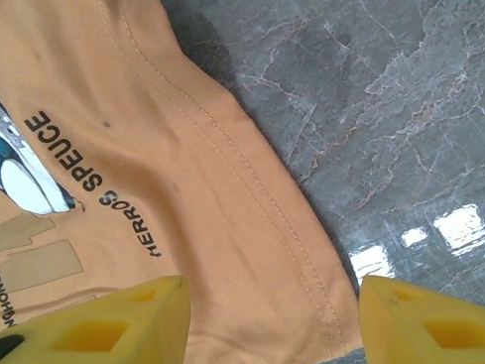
The straight-line distance between the gripper tips and the t-shirt @ (199, 210) is 8 centimeters.
